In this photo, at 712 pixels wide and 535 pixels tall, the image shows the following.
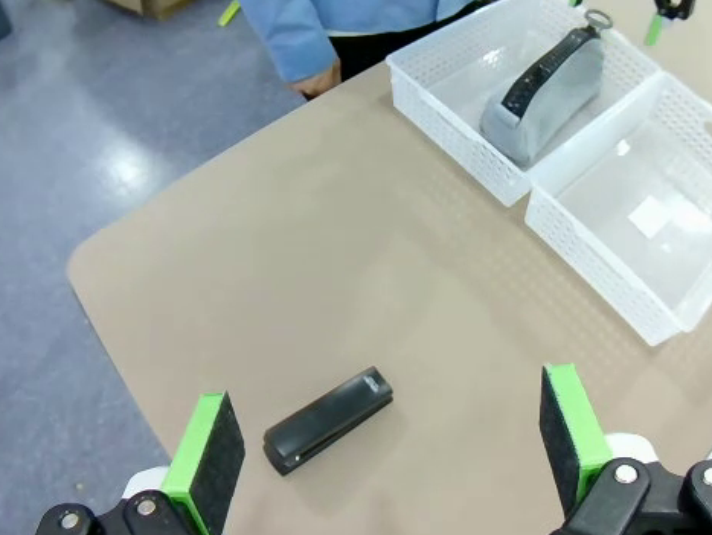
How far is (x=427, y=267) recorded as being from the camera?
553 mm

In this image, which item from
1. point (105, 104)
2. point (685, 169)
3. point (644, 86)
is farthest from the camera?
point (105, 104)

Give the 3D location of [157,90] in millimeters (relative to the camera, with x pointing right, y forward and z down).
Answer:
(-747, 1918, -660)

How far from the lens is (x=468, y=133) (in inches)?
21.44

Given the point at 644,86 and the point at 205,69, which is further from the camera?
the point at 205,69

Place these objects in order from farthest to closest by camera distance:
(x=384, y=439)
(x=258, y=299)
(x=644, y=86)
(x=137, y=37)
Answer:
(x=137, y=37) → (x=644, y=86) → (x=258, y=299) → (x=384, y=439)

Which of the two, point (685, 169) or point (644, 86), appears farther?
point (685, 169)

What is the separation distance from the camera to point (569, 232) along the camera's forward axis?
0.510 metres

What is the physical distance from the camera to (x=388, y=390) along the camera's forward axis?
18.12 inches

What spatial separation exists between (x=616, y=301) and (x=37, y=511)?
1.451 m

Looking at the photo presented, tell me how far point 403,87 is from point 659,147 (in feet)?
1.122

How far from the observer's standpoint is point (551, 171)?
532mm

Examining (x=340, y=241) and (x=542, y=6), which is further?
(x=542, y=6)

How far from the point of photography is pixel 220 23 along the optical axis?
82.13 inches

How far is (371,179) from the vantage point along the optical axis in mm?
601

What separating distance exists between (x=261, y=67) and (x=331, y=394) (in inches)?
69.29

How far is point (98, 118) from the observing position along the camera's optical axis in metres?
1.866

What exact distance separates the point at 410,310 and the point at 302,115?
0.906 ft

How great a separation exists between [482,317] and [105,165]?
162.5cm

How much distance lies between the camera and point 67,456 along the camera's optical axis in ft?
4.237

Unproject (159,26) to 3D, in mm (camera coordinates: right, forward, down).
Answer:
(-840, 2102, -1020)

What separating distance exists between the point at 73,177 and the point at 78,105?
371 millimetres

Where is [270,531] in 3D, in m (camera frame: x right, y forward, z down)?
(-0.072, 0.437, 0.228)
